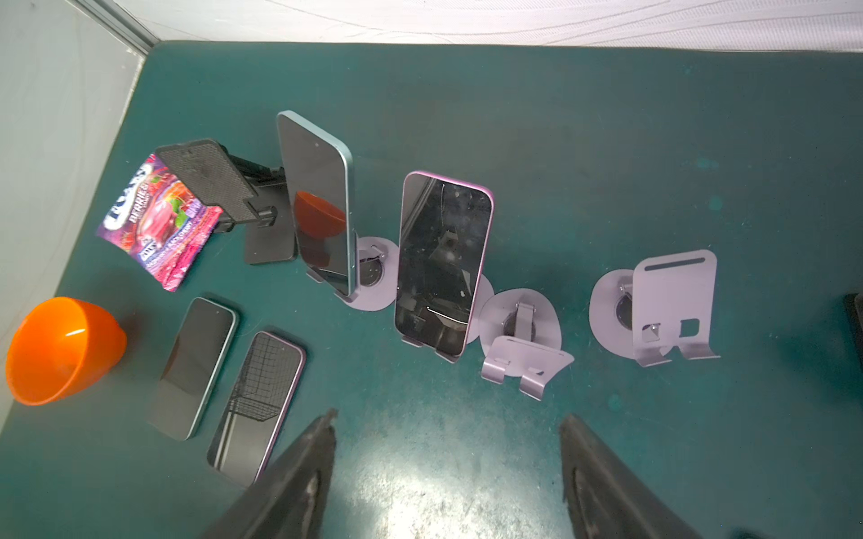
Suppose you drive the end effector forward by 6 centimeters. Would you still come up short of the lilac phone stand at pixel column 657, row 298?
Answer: yes
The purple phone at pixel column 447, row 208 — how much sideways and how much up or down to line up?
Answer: 0.4 centimeters right and 1.9 centimeters up.
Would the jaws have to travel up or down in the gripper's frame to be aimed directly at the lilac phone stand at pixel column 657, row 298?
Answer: Shift down.
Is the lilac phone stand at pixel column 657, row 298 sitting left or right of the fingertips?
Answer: Right!
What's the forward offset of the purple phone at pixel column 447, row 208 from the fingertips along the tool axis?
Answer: It's 15.1 centimeters.
